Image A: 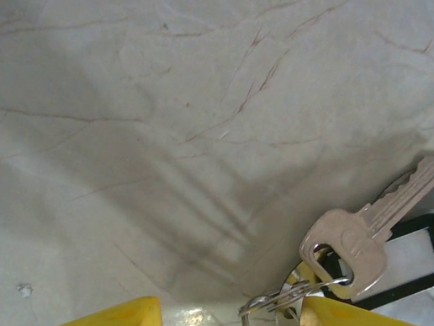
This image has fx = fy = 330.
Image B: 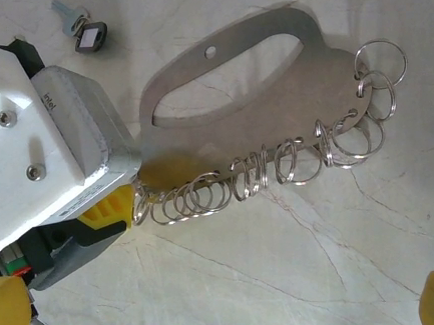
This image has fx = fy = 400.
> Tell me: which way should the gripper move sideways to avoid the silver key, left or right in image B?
right
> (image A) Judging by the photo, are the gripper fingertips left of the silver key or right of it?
left
